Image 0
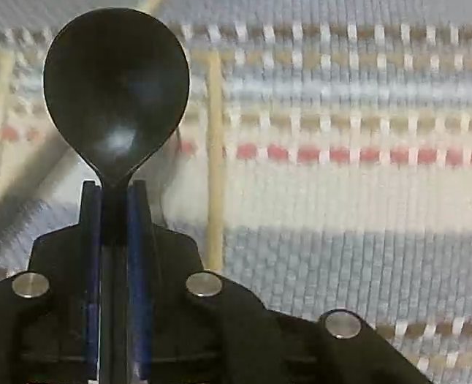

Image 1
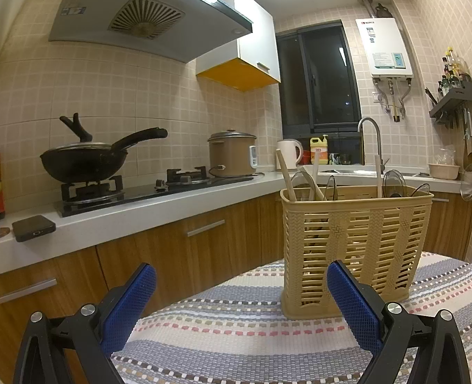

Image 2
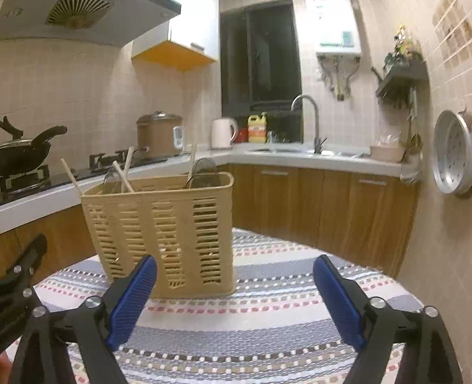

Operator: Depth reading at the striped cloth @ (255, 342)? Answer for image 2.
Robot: 18.7cm.
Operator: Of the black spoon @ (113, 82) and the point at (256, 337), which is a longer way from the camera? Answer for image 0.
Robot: The black spoon @ (113, 82).
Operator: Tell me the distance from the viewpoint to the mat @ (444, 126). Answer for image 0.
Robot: 18.3cm.
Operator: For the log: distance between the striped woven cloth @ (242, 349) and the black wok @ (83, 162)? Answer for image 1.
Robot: 56.8cm.
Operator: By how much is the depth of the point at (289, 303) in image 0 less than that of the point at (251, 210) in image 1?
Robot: 58.4cm.
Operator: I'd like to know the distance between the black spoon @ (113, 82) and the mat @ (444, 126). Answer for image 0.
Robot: 14.3cm.
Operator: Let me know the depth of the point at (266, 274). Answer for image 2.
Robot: 30.0cm.
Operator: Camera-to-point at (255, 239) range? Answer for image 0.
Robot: 18.5cm.
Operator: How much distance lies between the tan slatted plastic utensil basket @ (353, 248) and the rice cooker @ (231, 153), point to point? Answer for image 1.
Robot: 96.2cm.
